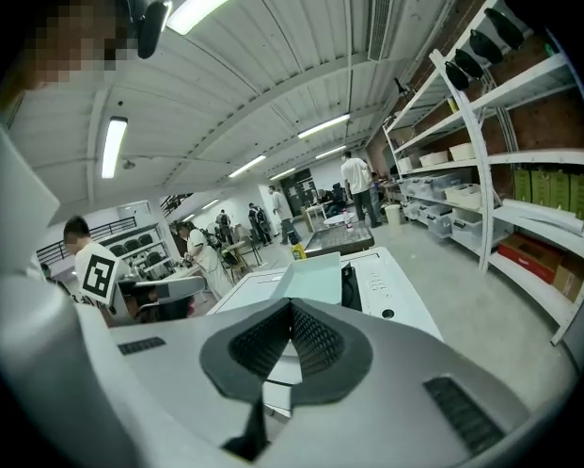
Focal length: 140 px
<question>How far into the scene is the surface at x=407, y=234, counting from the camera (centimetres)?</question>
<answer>209.4</answer>
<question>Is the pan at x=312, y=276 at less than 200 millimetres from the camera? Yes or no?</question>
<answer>No.</answer>
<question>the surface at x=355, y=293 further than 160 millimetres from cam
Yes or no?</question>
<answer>Yes.</answer>
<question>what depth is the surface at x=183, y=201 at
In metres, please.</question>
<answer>5.036</answer>
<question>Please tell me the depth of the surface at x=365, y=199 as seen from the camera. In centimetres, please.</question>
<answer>280.0</answer>
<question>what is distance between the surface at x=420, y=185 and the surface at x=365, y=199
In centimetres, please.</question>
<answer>128.7</answer>
